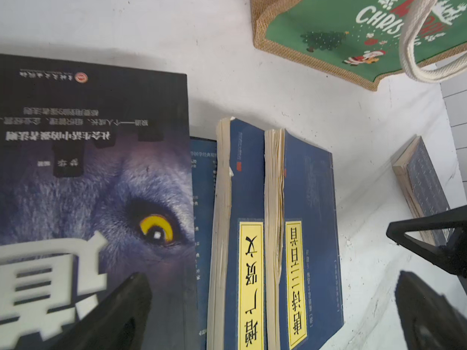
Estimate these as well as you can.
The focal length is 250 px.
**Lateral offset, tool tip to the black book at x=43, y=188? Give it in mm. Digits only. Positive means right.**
-120

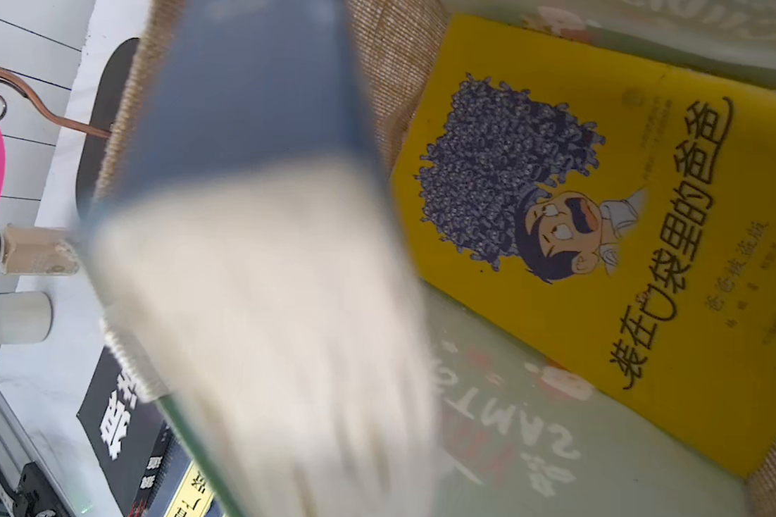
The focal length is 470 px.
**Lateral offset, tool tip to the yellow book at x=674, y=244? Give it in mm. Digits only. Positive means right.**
152

